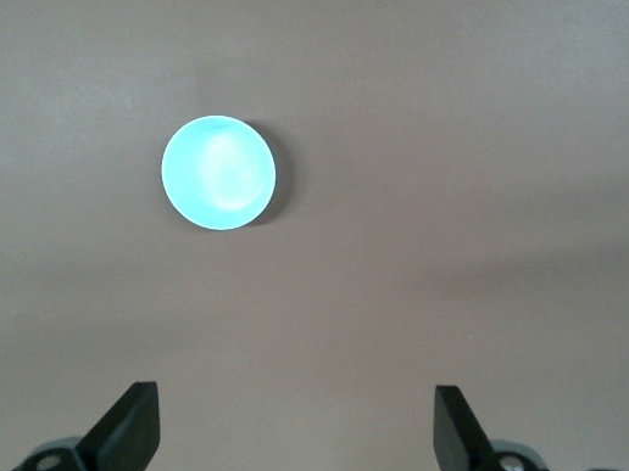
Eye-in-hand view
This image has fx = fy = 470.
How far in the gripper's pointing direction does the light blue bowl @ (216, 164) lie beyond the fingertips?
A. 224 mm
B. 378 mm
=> B
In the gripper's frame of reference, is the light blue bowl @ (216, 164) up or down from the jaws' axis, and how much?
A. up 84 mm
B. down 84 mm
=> A
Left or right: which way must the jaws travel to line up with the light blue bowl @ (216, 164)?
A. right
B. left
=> B
